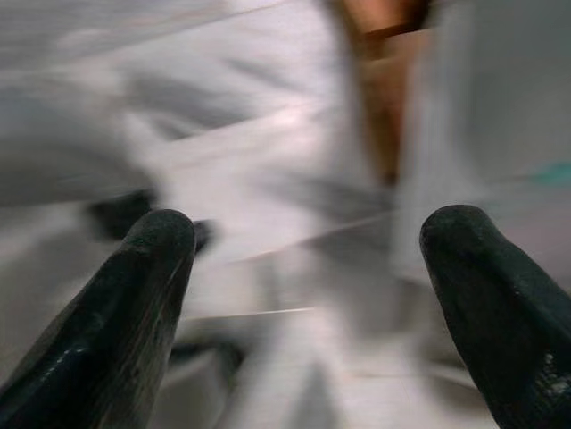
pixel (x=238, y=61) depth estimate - 905 mm
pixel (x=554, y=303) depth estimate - 61 mm
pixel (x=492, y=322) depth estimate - 72 mm
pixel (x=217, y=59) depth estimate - 909 mm
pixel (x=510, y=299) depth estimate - 66 mm
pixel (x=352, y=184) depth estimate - 840 mm
